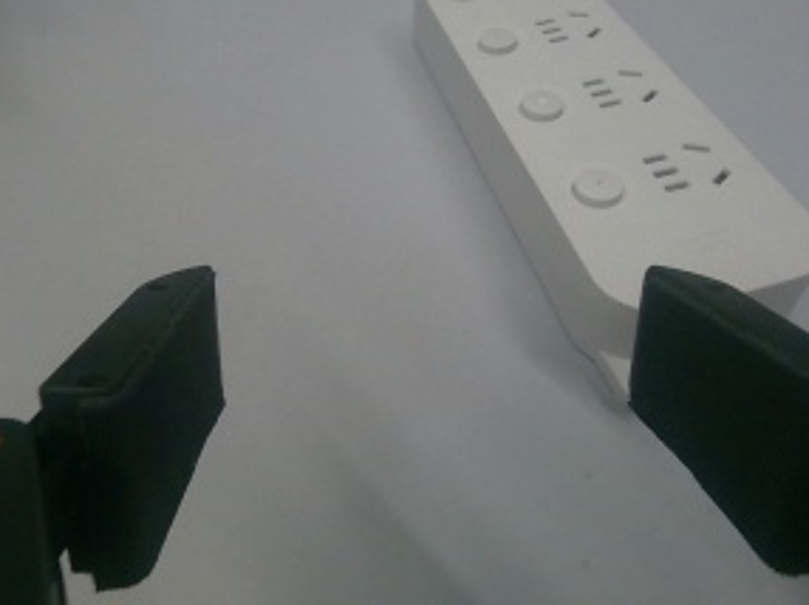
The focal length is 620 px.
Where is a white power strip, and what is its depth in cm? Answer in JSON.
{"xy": [632, 188], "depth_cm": 18.1}
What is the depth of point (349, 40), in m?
0.301
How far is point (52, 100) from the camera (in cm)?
29.1
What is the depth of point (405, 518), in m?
0.159
